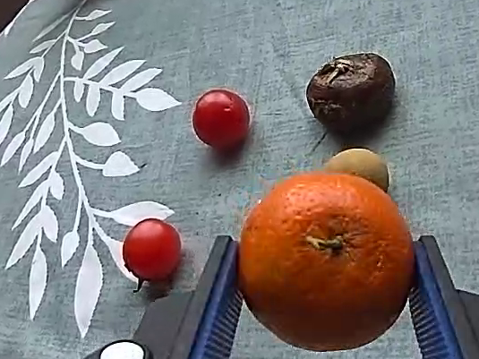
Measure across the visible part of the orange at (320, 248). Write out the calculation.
True span: about 3.9 cm
Edge pixels: (296, 175), (353, 349)
Span in the image = sqrt((353 - 296)^2 + (349 - 175)^2) = 183 px
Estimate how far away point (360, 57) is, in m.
0.258
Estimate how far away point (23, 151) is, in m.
0.351
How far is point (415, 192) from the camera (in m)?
0.219
